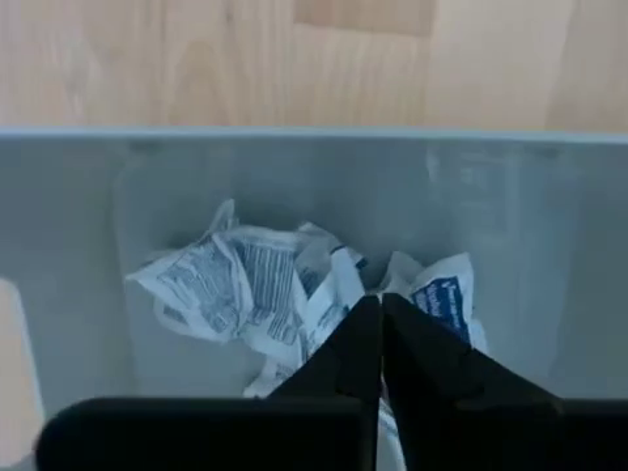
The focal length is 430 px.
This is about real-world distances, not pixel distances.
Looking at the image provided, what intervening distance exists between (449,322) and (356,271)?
3.8 cm

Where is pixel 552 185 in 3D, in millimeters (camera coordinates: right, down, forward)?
(89, -19, 153)

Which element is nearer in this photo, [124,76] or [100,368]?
[124,76]

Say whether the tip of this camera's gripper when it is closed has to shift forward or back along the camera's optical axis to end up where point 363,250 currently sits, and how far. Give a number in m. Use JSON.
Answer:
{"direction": "forward", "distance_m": 0.057}

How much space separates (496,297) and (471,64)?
8.9cm

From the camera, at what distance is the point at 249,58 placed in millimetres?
154

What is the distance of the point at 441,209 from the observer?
0.16 meters

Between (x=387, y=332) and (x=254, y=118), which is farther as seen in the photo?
(x=254, y=118)

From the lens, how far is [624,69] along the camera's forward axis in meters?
0.14

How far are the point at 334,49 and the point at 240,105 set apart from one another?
0.130ft

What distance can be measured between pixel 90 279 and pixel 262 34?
0.391 feet

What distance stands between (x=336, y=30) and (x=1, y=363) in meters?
0.20

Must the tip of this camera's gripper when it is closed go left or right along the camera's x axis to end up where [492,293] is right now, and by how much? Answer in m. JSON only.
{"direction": "right", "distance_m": 0.055}

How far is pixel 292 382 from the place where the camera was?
6.2 cm

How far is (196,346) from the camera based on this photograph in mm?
181

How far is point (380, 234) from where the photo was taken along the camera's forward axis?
0.16 metres

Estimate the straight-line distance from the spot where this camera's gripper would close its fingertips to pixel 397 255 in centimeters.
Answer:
5.7

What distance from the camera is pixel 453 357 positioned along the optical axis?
0.07 metres

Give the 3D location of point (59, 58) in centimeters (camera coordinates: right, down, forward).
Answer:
(-9.3, -6.5, 15.9)

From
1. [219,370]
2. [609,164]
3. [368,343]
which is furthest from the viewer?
[219,370]

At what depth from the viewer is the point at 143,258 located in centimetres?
17.4

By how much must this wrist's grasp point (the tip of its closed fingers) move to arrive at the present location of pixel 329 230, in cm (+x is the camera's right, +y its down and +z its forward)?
(-1.0, -2.1, 5.6)

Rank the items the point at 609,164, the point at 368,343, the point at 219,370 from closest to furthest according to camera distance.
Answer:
the point at 368,343 < the point at 609,164 < the point at 219,370

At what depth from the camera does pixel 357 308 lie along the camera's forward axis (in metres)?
0.09

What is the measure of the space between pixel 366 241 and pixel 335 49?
71 mm

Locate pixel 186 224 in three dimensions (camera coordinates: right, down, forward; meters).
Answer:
(-0.050, -0.004, 0.169)

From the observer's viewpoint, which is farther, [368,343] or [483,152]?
[483,152]
